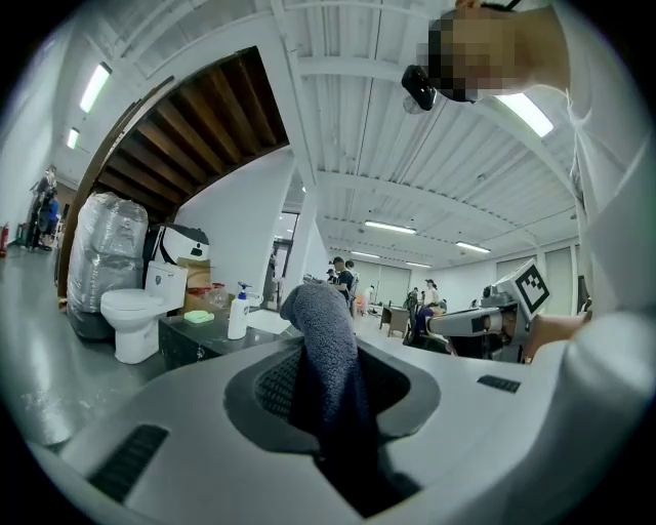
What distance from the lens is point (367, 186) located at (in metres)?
2.329

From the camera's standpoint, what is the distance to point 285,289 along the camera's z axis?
2417 millimetres

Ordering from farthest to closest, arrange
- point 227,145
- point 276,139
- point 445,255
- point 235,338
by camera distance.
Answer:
point 445,255
point 276,139
point 227,145
point 235,338

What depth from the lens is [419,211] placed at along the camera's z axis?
291.0cm

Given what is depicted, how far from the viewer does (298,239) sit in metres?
2.529

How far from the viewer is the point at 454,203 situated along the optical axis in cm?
220.5

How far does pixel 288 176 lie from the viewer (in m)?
1.796

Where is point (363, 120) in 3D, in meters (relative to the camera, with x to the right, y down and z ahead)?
(0.402, -1.596, 1.365)

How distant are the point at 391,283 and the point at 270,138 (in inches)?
194.69

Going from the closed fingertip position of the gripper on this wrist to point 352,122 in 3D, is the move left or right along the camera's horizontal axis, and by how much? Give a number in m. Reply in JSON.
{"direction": "right", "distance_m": 0.273}

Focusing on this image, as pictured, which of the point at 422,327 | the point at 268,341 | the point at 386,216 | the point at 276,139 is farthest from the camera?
the point at 386,216

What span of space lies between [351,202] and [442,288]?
4280 mm

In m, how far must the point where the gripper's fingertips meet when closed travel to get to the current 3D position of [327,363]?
0.029

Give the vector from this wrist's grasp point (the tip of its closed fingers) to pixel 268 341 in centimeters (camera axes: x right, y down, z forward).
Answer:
(-23.7, 25.7, 42.4)

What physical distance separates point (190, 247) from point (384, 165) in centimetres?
267.3

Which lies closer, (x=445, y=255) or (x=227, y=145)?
(x=227, y=145)

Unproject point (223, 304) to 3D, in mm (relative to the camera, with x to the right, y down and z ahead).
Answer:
(-1109, 456, 1443)

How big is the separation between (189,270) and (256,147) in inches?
65.38

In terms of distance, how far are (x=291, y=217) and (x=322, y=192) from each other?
3.566 m

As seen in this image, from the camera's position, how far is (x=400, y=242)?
4.438 m

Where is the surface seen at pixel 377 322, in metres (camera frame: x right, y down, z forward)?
(1.631, 1.997, 4.725)

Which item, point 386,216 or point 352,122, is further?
point 386,216

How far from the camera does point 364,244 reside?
484.6 centimetres

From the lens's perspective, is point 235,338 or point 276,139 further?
point 276,139

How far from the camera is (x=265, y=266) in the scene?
1692mm

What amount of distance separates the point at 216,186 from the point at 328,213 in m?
2.729

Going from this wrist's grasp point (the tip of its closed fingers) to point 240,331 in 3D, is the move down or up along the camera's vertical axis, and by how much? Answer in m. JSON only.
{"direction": "down", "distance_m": 0.205}
